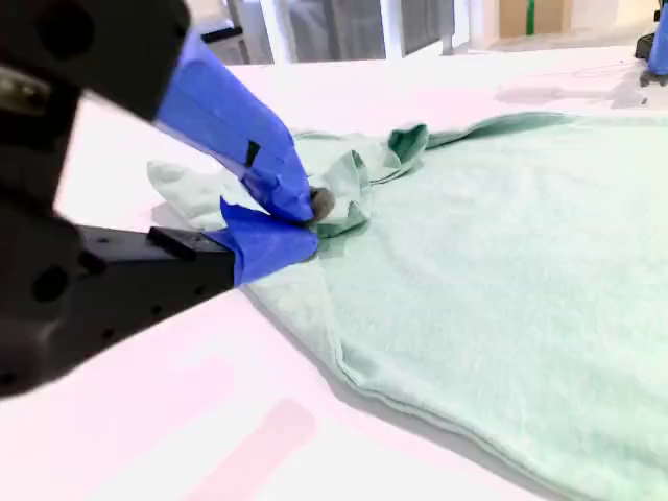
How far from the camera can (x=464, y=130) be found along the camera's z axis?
15.6 centimetres
